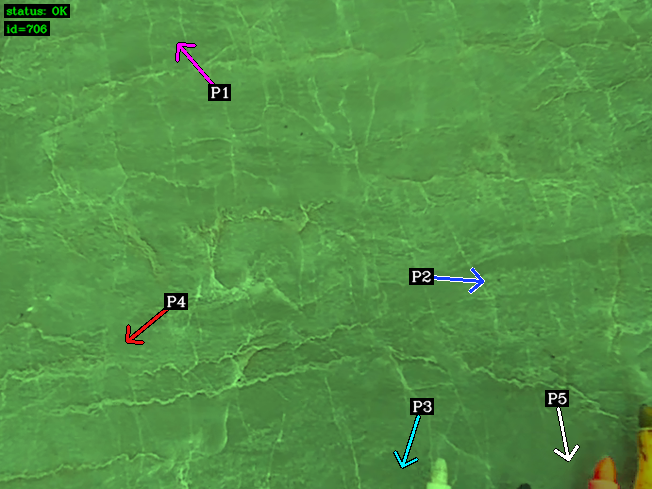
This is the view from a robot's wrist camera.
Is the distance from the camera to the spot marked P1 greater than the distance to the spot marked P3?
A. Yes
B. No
A
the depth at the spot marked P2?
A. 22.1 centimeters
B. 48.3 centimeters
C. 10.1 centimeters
A
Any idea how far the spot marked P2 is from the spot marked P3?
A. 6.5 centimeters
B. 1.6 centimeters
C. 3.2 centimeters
A
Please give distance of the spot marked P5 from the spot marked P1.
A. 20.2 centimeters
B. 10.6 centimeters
A
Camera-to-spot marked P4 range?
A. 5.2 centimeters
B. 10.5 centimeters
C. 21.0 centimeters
C
